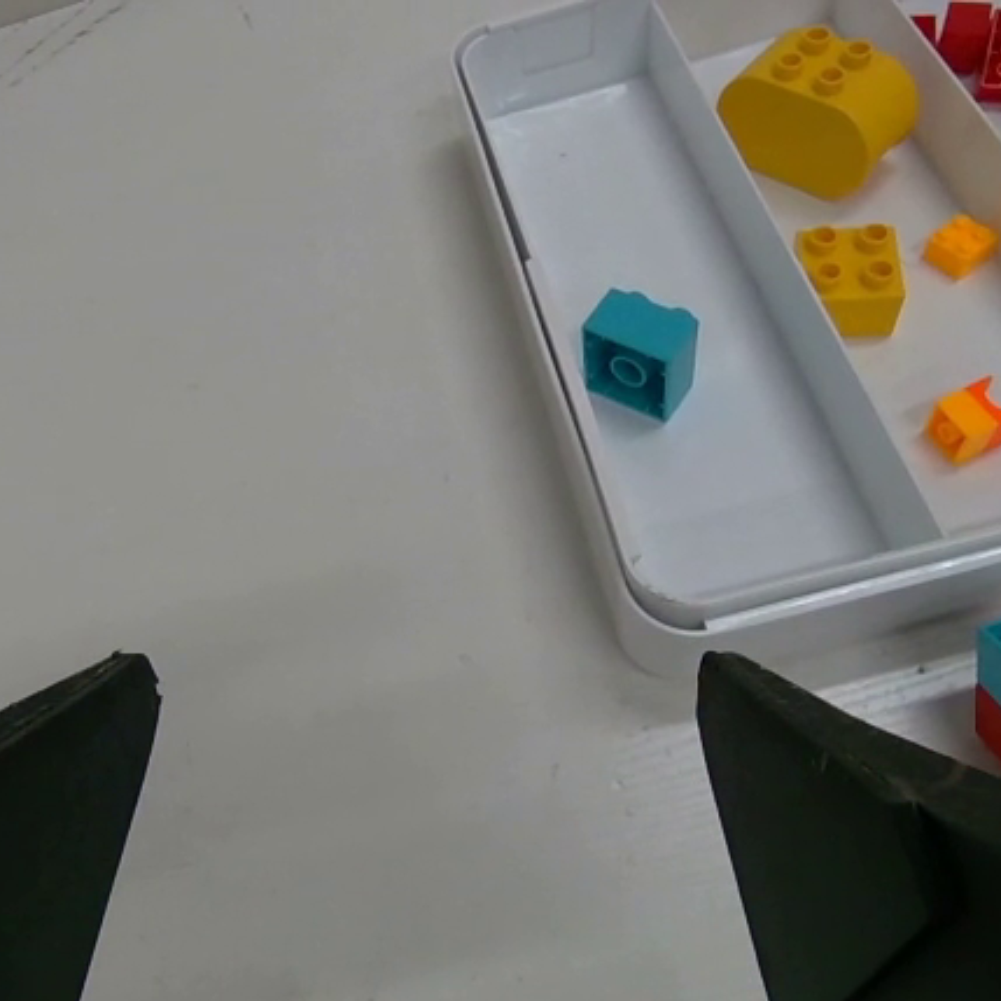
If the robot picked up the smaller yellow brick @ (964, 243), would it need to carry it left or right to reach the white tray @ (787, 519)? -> left
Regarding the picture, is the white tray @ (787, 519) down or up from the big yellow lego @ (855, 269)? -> down
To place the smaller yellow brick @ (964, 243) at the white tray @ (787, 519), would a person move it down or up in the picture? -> down
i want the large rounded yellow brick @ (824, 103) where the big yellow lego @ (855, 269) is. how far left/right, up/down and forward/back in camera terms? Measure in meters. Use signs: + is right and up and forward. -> 0.005, -0.061, -0.012
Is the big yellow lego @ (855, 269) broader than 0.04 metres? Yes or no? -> no
